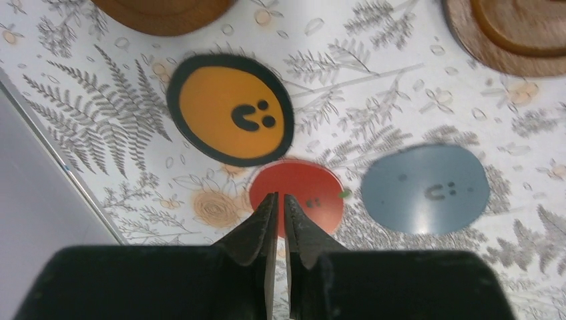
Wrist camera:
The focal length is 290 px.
checking depth order, the grey-blue coaster at pixel 425,186 or the brown coaster at pixel 167,18 nearer the camera?
The brown coaster is in front.
the grey-blue coaster at pixel 425,186 broader than 4.8 centimeters
yep
How far into the scene is the red coaster at pixel 294,177, counting from the camera? Use cm.
Maybe 22.0 centimeters.
If I drew a straight line from the brown coaster at pixel 167,18 to the grey-blue coaster at pixel 425,186, how long would it be? Use cm.
Estimated: 19.9 centimeters.
